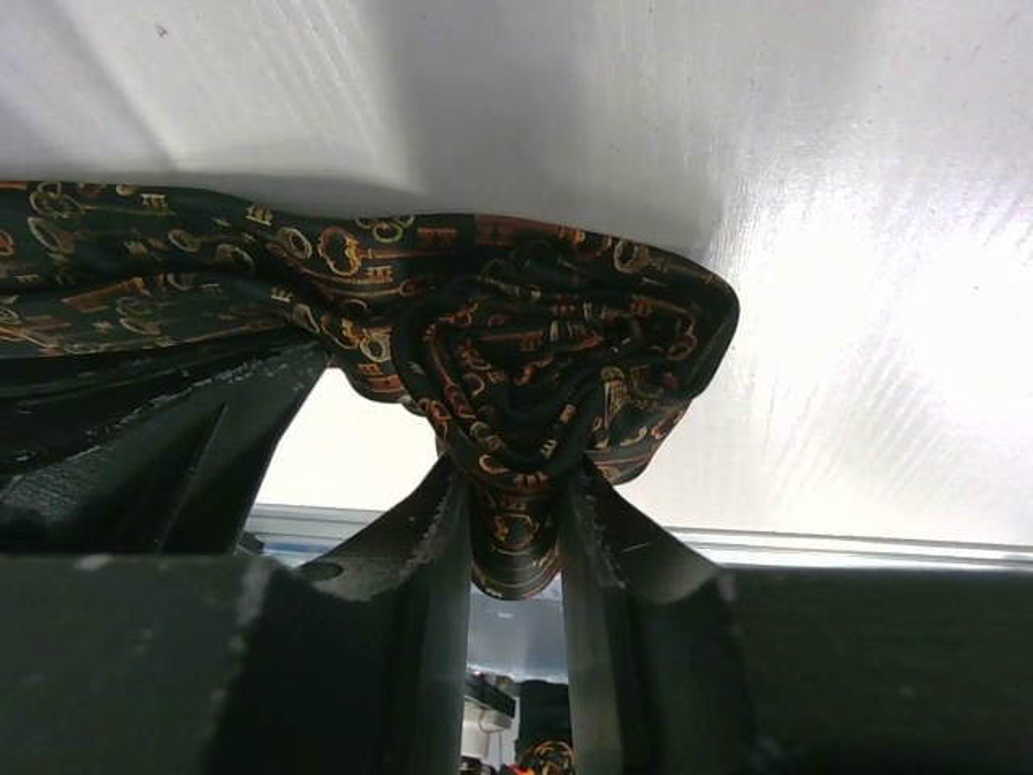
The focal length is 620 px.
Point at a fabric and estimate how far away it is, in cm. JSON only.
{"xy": [546, 346], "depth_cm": 14.0}
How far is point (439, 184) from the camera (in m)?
0.143
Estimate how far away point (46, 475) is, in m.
0.108
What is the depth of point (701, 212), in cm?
14.1
